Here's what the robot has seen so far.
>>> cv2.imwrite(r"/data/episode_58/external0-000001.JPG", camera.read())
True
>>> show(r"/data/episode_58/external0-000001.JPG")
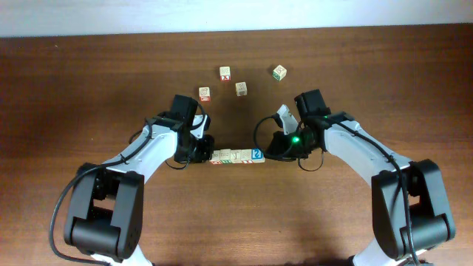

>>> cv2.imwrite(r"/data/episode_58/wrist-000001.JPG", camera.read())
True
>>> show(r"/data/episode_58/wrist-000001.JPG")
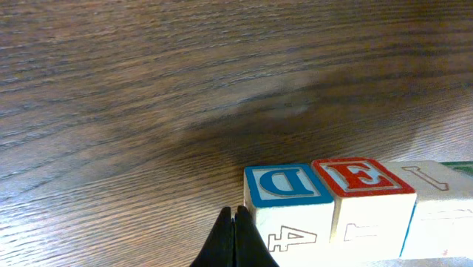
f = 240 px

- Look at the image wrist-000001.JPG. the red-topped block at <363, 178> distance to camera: 9.5 cm
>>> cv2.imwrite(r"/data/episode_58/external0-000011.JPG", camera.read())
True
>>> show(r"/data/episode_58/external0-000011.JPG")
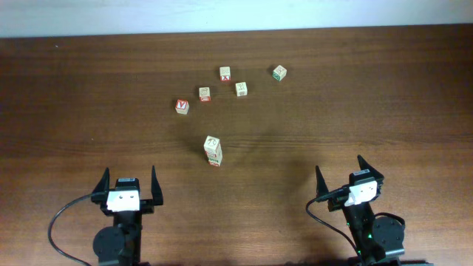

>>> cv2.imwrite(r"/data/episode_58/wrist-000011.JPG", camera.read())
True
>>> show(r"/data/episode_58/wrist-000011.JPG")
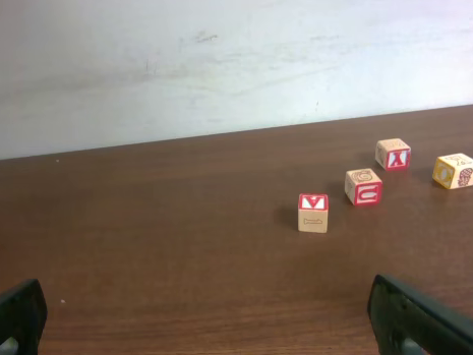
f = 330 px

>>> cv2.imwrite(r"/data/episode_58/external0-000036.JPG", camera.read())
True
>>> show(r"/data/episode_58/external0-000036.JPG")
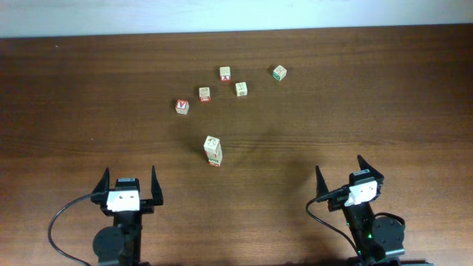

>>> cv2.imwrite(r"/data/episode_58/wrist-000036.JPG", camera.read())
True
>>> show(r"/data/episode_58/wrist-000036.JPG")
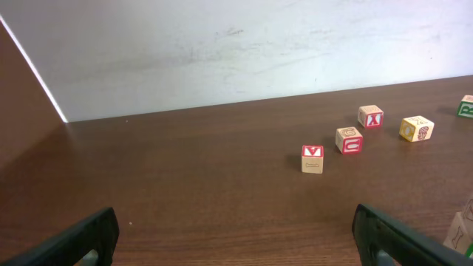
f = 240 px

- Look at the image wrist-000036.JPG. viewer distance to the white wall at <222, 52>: 57.8 cm
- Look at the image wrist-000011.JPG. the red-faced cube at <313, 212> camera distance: 35.6 cm
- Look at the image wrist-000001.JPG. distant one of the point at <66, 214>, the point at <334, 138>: the point at <334, 138>
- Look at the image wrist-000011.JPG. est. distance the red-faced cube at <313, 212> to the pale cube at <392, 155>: 17.0 cm
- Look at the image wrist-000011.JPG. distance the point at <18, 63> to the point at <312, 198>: 55.9 cm
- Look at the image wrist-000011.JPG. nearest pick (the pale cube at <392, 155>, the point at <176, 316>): the point at <176, 316>
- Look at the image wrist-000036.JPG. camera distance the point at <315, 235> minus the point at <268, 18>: -26.4 cm
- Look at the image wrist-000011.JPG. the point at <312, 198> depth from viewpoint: 37.2 cm
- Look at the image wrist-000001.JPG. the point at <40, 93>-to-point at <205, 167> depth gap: 2.8 cm
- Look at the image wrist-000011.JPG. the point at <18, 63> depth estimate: 55.9 cm
